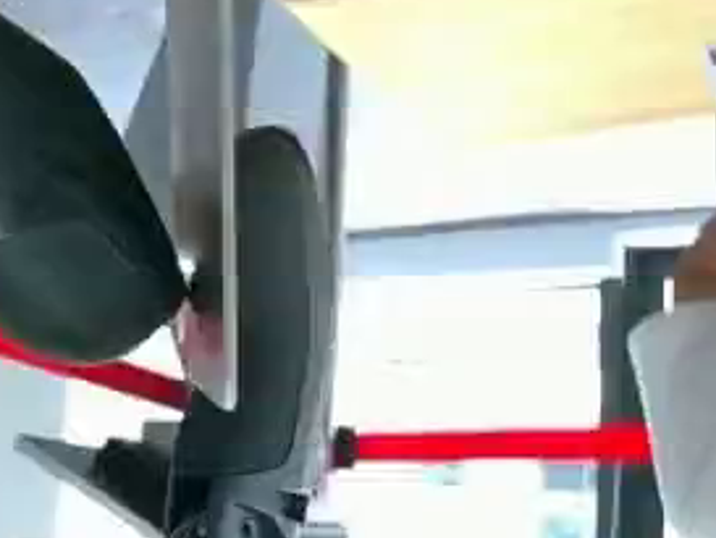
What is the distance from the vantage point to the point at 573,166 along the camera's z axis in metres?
3.077

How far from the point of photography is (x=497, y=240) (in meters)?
3.605

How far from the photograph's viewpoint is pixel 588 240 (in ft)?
11.580

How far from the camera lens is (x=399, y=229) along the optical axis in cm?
368.2

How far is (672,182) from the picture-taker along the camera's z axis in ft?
10.496

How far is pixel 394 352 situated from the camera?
13.358 feet

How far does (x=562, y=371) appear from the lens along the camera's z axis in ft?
12.624

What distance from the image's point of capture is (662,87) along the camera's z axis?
647 millimetres
